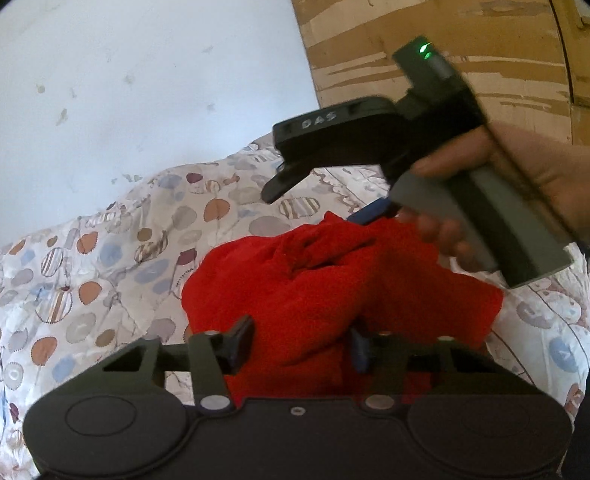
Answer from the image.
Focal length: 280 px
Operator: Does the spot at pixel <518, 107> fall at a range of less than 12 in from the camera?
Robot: no
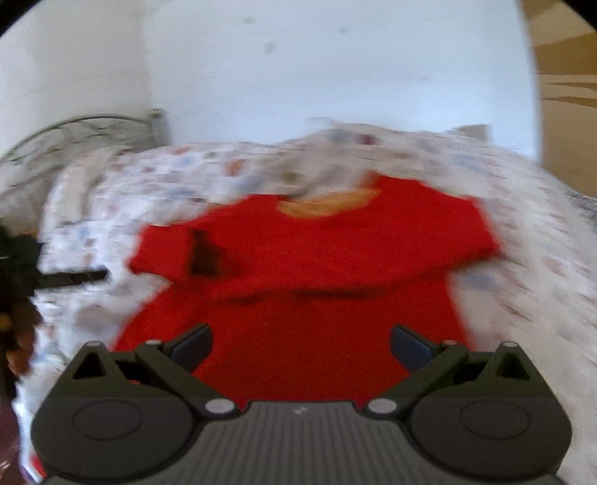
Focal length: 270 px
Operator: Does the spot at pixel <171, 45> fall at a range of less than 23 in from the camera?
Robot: no
